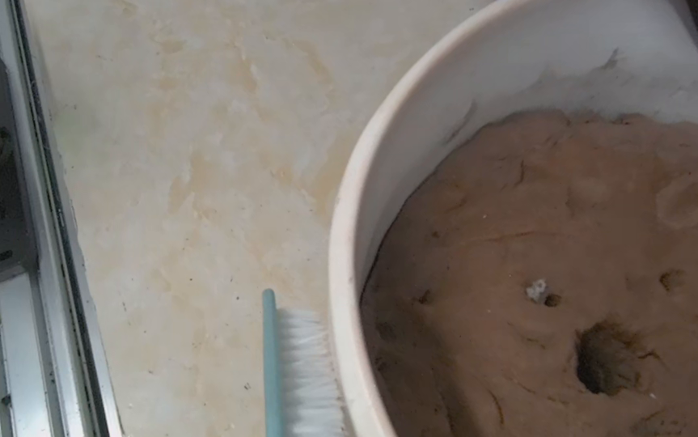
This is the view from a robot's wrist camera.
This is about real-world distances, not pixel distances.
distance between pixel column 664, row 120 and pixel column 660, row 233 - 5.0 centimetres
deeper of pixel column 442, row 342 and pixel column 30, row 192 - pixel column 30, row 192
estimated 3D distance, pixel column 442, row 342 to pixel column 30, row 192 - 31.4 centimetres
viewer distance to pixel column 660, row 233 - 20.3 centimetres
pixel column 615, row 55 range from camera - 22.1 centimetres
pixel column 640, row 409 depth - 17.4 centimetres
